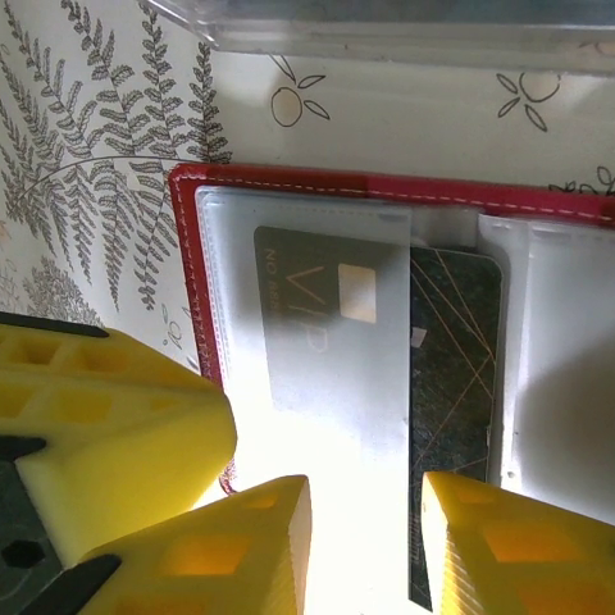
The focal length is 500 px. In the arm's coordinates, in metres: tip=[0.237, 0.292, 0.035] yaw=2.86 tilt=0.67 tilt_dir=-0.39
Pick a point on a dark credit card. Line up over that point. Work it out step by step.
Dark credit card: pixel (452, 359)
Going straight down, the gripper lands at: (418, 448)
Error right in the picture ≈ 0.007 m
Error up in the picture ≈ 0.024 m
Picture right, in the arm's axes = (cos(yaw), sin(yaw)) = (cos(2.86), sin(2.86)) = (-0.961, 0.278)
Picture up, in the arm's axes = (-sin(yaw), cos(yaw)) = (-0.278, -0.961)
Move = error right · picture right + error up · picture up = 0.007 · (-0.961, 0.278) + 0.024 · (-0.278, -0.961) = (-0.013, -0.021) m
Target = tip + move = (0.237, 0.292) + (-0.013, -0.021) = (0.224, 0.271) m
Length of the move = √((-0.013)² + (-0.021)²) = 0.025 m
Lined up before the move (within 0.02 m)? 0.025 ≥ 0.02, so no
